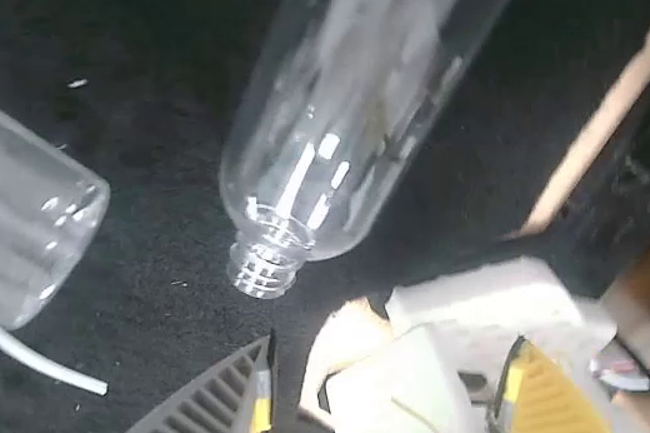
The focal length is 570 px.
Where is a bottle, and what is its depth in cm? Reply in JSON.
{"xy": [364, 60], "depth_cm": 14.9}
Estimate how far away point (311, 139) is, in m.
0.155
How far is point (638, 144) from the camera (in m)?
0.177
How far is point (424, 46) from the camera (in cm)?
15.0
